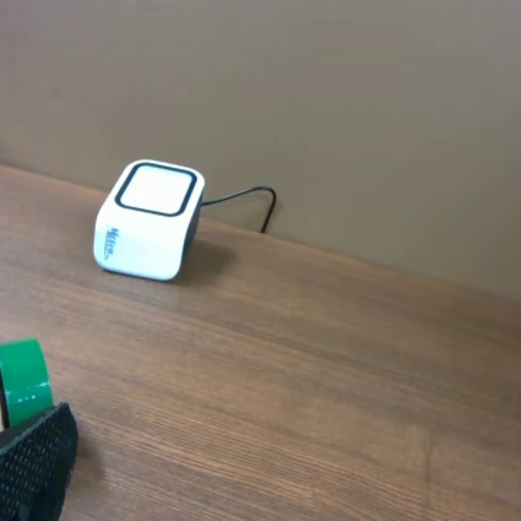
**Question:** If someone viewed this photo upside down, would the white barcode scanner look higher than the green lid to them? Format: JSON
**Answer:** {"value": "no"}

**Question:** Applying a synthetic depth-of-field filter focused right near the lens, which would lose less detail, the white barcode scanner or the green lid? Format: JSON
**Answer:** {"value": "the green lid"}

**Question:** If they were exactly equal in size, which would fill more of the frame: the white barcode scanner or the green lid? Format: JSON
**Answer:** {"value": "the green lid"}

